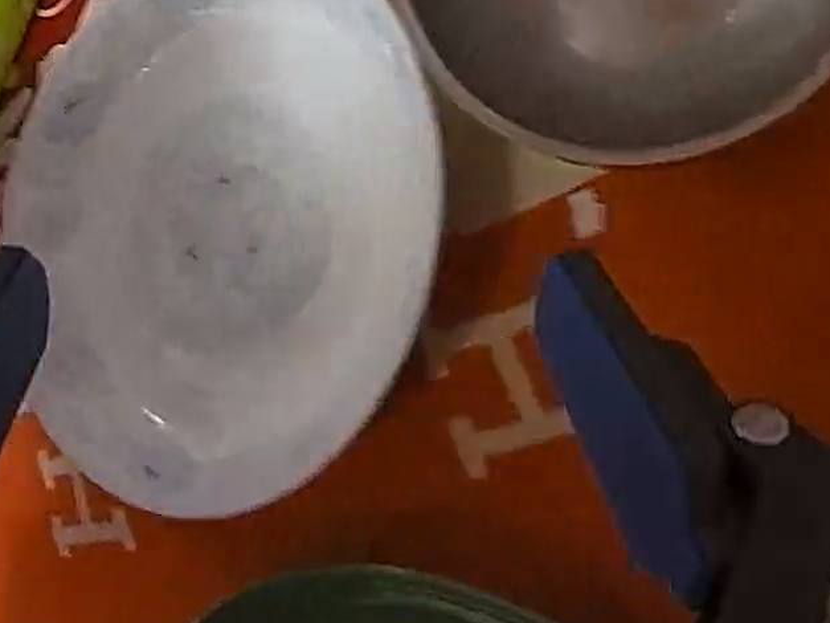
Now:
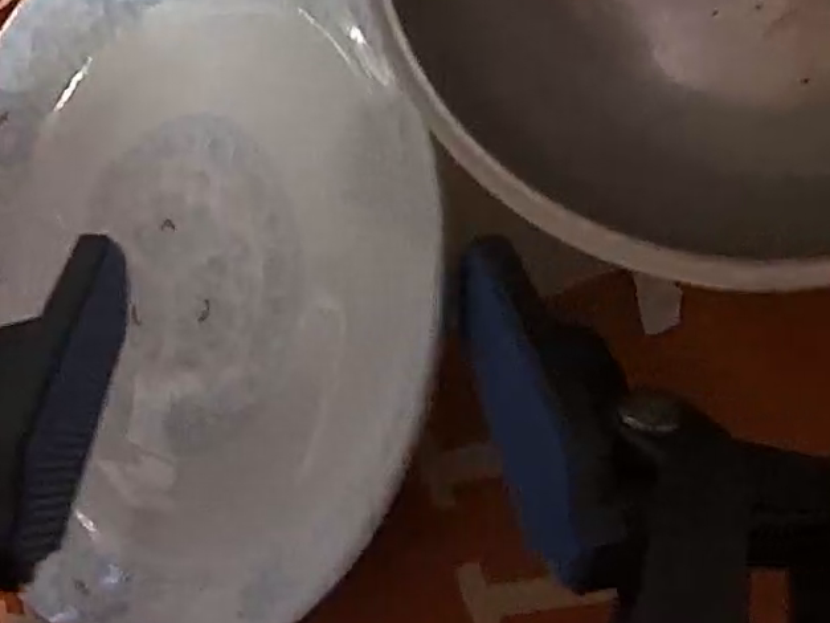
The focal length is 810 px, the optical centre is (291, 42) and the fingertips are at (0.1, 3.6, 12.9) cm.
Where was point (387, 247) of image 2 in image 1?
[402, 189]
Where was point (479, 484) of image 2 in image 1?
[467, 353]
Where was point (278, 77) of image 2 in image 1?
[313, 67]
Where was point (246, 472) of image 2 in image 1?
[283, 363]
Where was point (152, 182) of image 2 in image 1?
[206, 148]
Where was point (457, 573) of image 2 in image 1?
[449, 424]
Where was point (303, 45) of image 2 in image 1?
[335, 44]
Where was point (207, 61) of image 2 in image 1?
[253, 56]
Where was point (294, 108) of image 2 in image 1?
[326, 89]
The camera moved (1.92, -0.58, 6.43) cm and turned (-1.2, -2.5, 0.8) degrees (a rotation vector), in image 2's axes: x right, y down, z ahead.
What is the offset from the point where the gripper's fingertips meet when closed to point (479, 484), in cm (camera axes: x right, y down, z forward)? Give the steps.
Match in image 1: (467, 353)
Lens distortion: too large to triangulate
Depth by eye ≈ 13.0 cm
Right of the camera ≈ 3.5 cm
Down from the camera ≈ 8.1 cm
From the fingertips = (right, down, depth) - fingertips = (3.5, 8.1, 13.0) - (0.1, 3.6, 12.9) = (3.4, 4.5, 0.1) cm
Would the fingertips close on that exact spot? no
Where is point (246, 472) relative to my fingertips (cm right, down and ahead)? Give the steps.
Match in image 1: (283, 363)
Lens distortion: too large to triangulate
Depth by eye ≈ 15.5 cm
Right of the camera ≈ -1.0 cm
Down from the camera ≈ 9.1 cm
From the fingertips = (right, down, depth) - fingertips = (-1.0, 9.1, 15.5) - (0.1, 3.6, 12.9) = (-1.1, 5.5, 2.6) cm
Would the fingertips close on that exact spot? no
